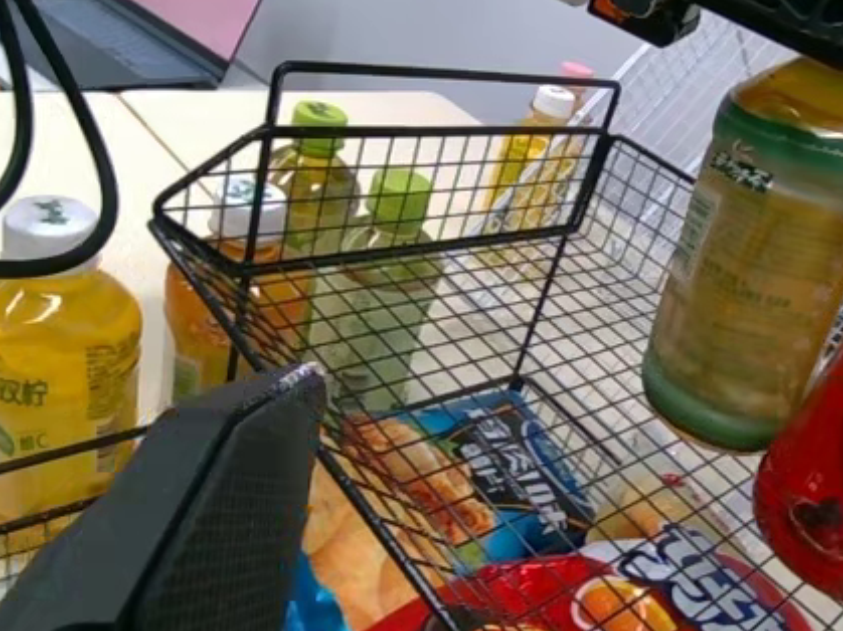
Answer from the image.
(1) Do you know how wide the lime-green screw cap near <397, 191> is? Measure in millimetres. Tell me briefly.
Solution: I'd estimate 30mm.
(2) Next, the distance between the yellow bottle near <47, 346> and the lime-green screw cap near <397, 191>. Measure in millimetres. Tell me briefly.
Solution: They're about 170mm apart.
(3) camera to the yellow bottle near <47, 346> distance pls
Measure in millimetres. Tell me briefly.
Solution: About 285mm from the camera.
